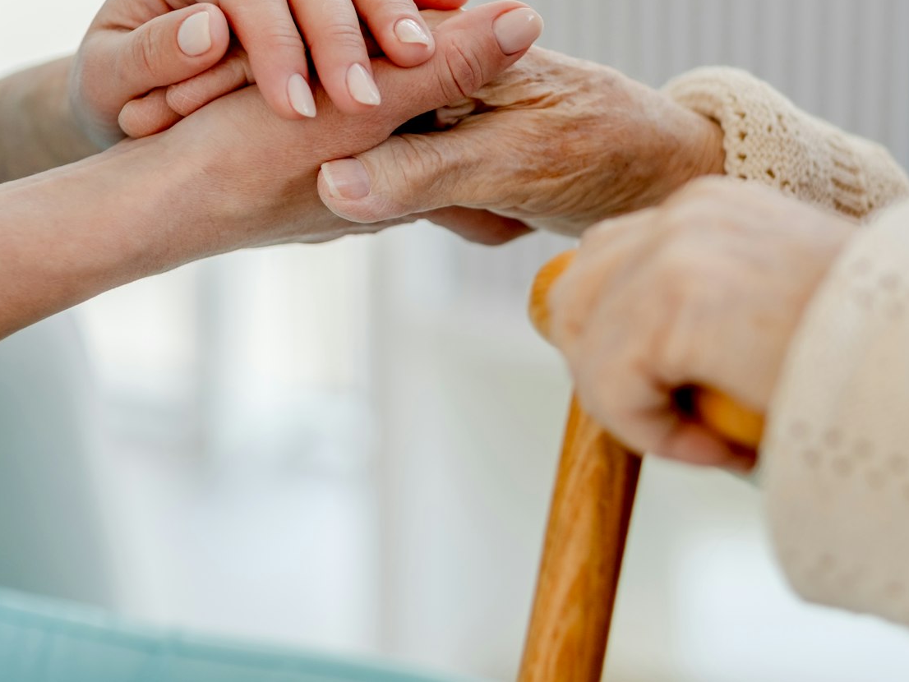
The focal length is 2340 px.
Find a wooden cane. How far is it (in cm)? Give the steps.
Position in the image: (592, 524)
Endpoints: (556, 679), (569, 251)
Span in pixels = sqrt((569 - 556)**2 + (679 - 251)**2) = 428 px
Actual span ~ 12.5 cm
Distance = focal length * actual span / span in pixels = 2340 * 12.5 / 428 = 68.3 cm
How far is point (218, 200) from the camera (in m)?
0.763
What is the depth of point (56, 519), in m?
0.979
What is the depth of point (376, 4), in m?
0.777
